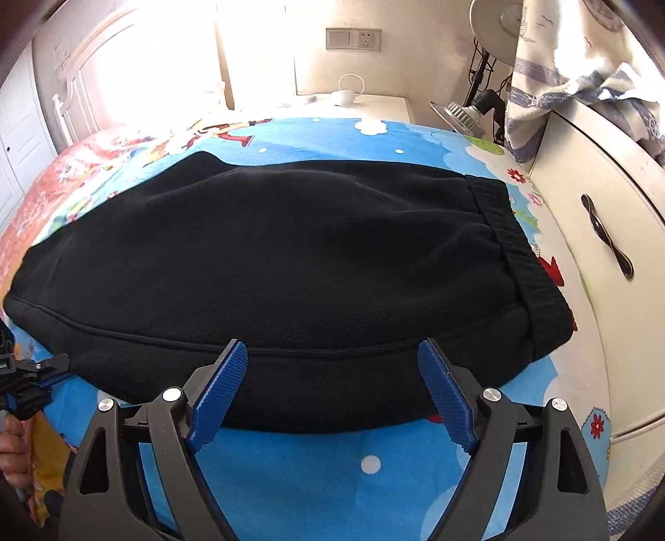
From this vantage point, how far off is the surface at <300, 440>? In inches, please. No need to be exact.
5 in
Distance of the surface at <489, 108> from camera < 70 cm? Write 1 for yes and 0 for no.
1
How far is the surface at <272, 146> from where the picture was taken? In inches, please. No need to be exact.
14 in
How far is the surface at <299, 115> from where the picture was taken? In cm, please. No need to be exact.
55 cm
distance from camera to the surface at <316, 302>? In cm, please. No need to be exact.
17 cm
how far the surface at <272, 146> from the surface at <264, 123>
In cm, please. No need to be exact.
13 cm
